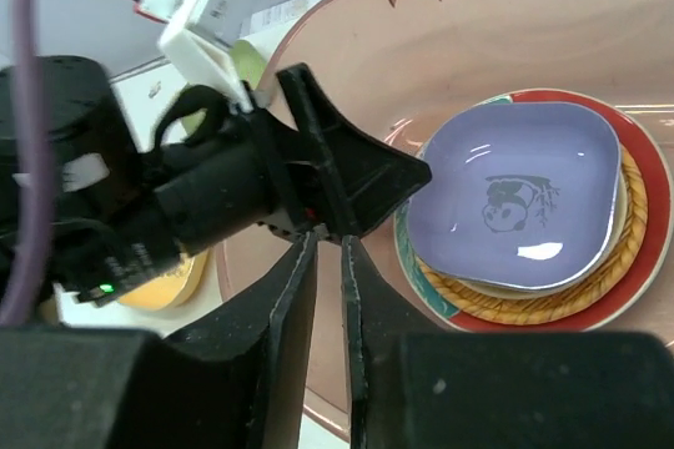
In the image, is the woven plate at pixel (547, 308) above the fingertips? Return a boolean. false
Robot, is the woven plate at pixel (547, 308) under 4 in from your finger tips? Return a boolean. false
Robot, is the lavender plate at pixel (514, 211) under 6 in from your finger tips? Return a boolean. false
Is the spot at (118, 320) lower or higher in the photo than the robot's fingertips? lower
